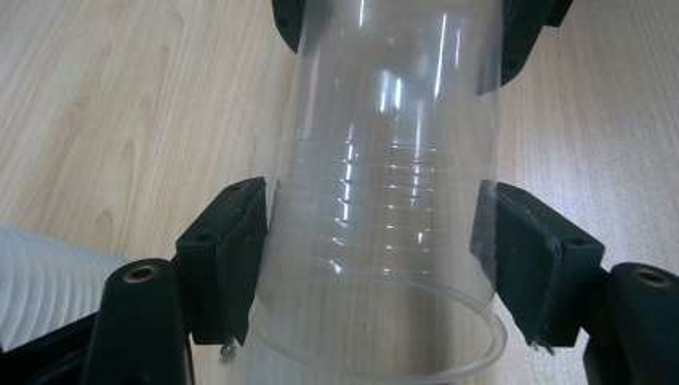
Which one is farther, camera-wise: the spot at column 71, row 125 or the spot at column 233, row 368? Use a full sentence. For the spot at column 71, row 125 versus the spot at column 233, row 368, the deeper object is the spot at column 71, row 125.
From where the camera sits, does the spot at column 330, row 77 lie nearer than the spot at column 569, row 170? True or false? True.
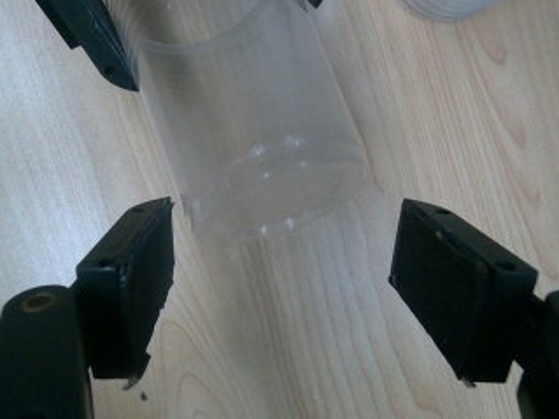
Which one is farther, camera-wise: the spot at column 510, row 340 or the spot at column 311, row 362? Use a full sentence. For the spot at column 510, row 340 versus the spot at column 311, row 362, the deeper object is the spot at column 311, row 362.
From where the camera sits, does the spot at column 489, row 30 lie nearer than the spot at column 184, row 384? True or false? False.
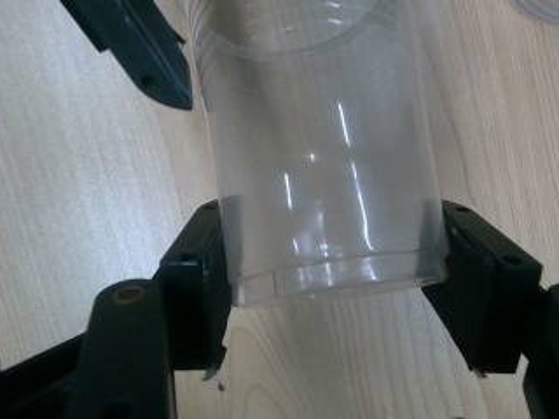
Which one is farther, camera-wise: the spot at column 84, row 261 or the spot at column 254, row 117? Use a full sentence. For the spot at column 84, row 261 versus the spot at column 254, row 117, the deeper object is the spot at column 84, row 261.
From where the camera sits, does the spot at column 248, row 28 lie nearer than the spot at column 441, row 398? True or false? True.
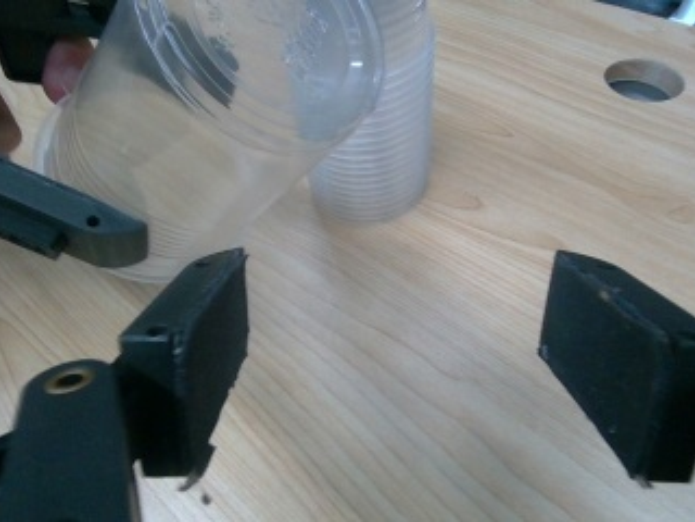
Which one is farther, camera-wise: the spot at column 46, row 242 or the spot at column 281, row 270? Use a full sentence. For the spot at column 46, row 242 versus the spot at column 281, row 270, the deeper object is the spot at column 281, row 270.
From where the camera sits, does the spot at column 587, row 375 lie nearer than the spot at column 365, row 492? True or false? True.
